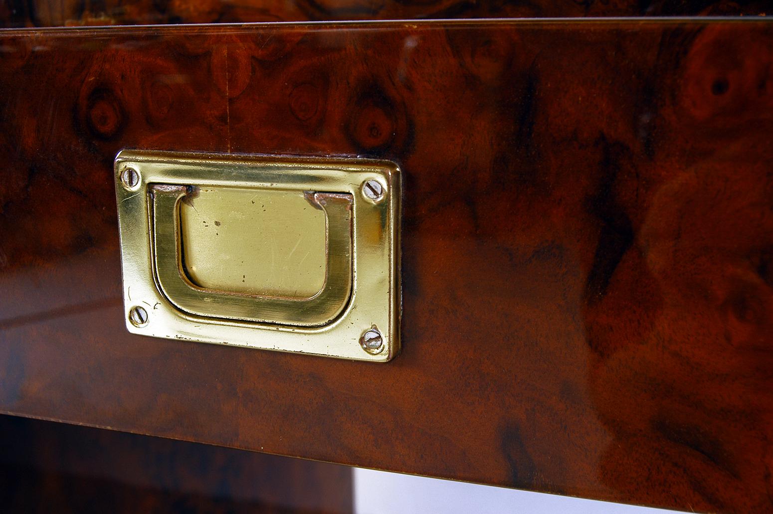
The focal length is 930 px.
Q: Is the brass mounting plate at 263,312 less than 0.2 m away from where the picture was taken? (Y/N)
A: N
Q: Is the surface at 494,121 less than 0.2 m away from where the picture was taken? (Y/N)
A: N
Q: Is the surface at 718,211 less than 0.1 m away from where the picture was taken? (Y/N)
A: N
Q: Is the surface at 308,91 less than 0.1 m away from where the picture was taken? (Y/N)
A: N
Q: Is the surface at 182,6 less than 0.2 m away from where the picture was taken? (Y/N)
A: N
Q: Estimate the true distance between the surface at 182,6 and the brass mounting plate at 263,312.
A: About 10.5 cm apart.
